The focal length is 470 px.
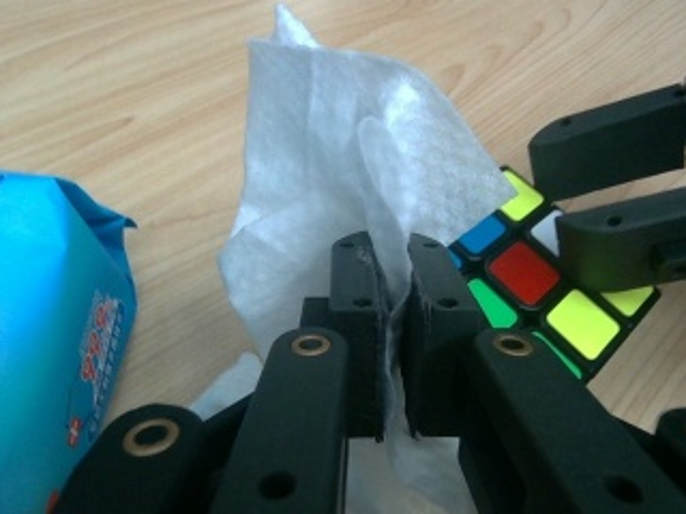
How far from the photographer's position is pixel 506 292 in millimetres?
115

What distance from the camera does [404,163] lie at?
0.09 meters

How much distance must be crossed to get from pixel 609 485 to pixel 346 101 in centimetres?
7.5

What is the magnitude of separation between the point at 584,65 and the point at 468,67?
7.7cm

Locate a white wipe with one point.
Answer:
(359, 159)

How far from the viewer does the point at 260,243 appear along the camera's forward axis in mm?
89

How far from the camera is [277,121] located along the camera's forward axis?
0.10 metres

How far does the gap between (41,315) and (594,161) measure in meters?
0.14

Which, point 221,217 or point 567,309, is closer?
point 567,309

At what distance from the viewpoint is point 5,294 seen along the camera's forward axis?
92 mm

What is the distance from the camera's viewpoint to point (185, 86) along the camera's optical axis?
224mm

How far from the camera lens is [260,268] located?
3.51 inches

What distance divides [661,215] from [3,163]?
22.5 cm

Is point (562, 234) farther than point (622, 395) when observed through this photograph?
No

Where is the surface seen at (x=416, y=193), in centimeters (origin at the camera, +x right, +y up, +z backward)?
(1.4, 1.2, -8.9)

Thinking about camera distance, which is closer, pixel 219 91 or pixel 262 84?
pixel 262 84

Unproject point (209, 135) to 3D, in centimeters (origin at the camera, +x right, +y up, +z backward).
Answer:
(-6.0, 5.4, -20.8)

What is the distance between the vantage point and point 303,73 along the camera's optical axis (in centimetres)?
9.4
